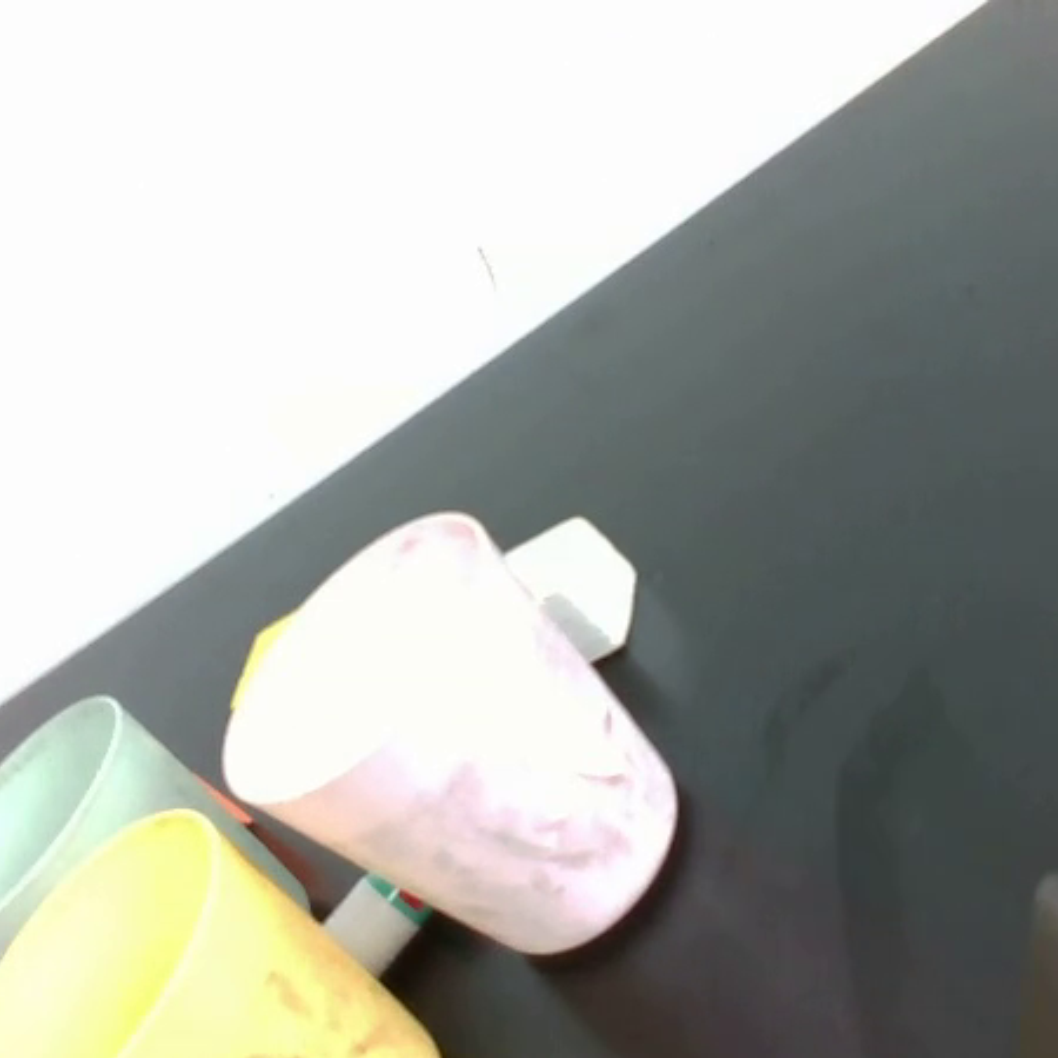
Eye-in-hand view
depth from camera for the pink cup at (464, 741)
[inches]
about 9.6 inches
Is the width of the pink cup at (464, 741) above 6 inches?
no
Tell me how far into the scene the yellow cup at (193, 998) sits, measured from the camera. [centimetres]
about 22.7 centimetres
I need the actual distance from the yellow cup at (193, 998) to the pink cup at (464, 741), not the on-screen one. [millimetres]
about 59 millimetres
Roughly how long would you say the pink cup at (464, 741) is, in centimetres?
about 9.0 centimetres
